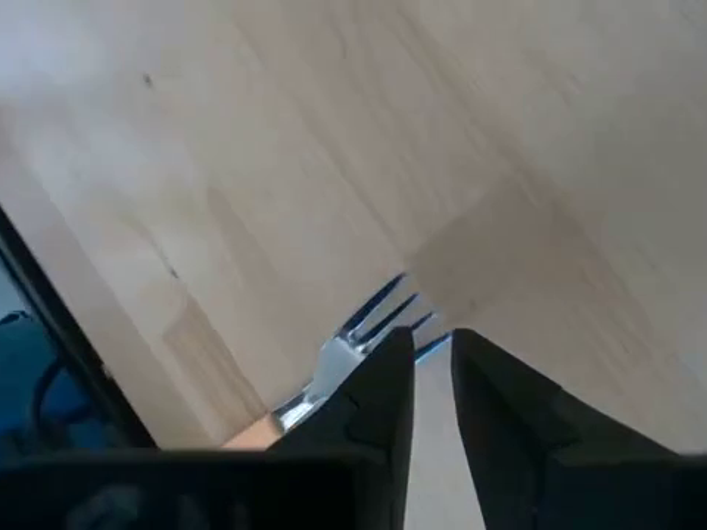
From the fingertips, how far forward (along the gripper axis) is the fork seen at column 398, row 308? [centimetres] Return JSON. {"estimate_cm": 3.9}
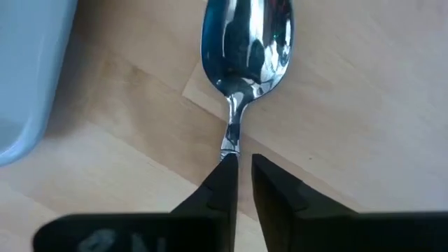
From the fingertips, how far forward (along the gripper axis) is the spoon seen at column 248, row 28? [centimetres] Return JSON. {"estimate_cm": 1.3}
